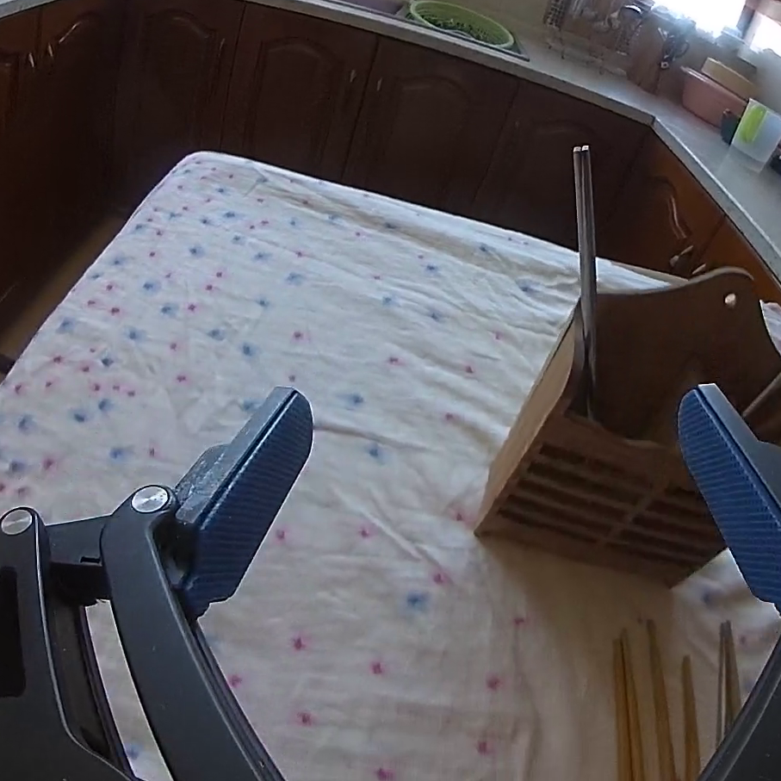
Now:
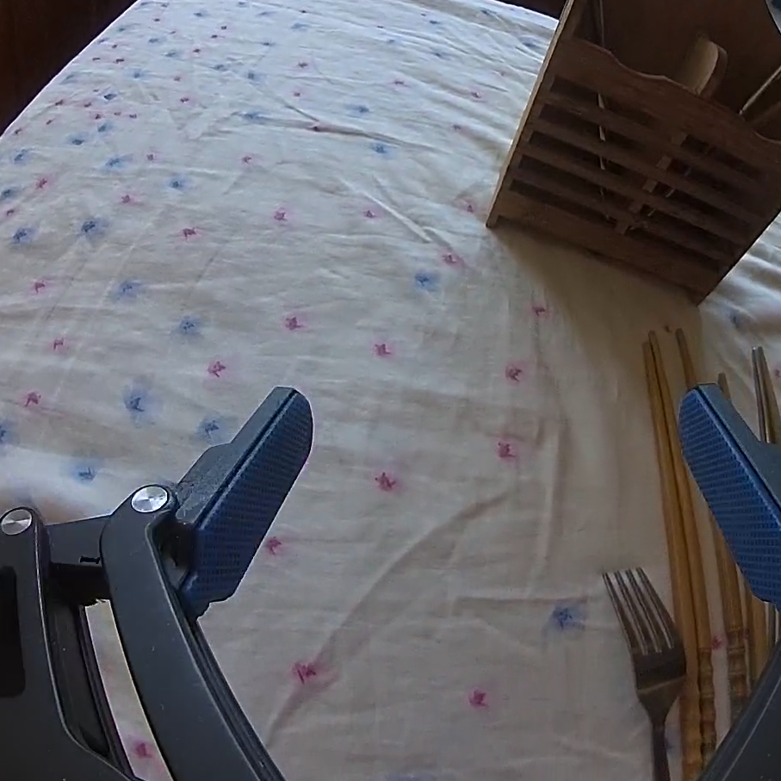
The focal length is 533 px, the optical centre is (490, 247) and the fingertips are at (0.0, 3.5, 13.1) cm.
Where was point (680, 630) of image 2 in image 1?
out of view
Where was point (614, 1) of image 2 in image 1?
[606, 335]
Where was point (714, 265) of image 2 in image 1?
[688, 564]
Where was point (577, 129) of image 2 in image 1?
[562, 479]
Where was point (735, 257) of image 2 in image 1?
[709, 557]
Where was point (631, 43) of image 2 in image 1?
[621, 369]
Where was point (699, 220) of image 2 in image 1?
[676, 538]
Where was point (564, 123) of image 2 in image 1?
[550, 475]
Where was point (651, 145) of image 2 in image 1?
[633, 491]
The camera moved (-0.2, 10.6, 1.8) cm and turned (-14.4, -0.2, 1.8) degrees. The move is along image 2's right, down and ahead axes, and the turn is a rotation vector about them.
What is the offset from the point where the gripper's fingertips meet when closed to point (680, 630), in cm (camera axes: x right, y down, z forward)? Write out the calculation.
Same point in image 1: out of view, so can't triangulate
Depth by eye ~ 16.3 cm
Right of the camera ~ 7.7 cm
Down from the camera ~ 15.4 cm
From the fingertips = (right, down, depth) - fingertips = (7.7, 15.4, 16.3) - (0.0, 3.5, 13.1) = (7.7, 11.9, 3.2) cm
Would the fingertips close on that exact spot? no
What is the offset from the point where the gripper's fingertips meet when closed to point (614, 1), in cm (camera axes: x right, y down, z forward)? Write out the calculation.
Same point in image 1: (606, 335)
Lens distortion: too large to triangulate
Depth by eye ~ 25.4 cm
Right of the camera ~ 6.6 cm
Down from the camera ~ -13.0 cm
From the fingertips = (right, down, depth) - fingertips = (6.6, -13.0, 25.4) - (0.0, 3.5, 13.1) = (6.6, -16.5, 12.3) cm
Would the fingertips close on that exact spot? no
